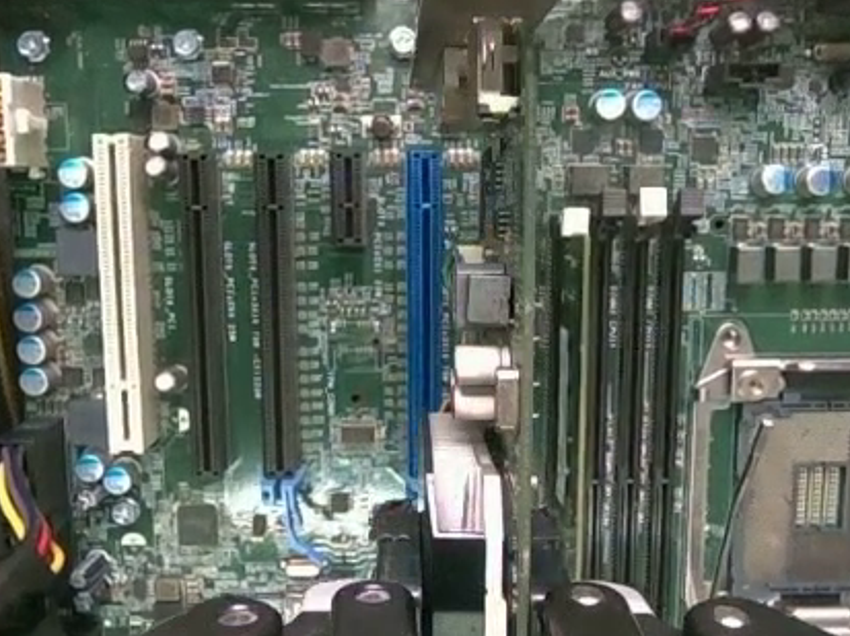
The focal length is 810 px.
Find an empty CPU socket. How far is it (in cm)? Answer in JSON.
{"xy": [813, 484], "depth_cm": 23.6}
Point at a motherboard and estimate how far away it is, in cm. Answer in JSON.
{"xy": [293, 58], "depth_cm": 21.9}
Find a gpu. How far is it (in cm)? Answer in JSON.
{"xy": [462, 505], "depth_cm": 12.6}
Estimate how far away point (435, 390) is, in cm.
22.5
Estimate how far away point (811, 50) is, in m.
0.219
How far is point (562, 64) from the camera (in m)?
0.220
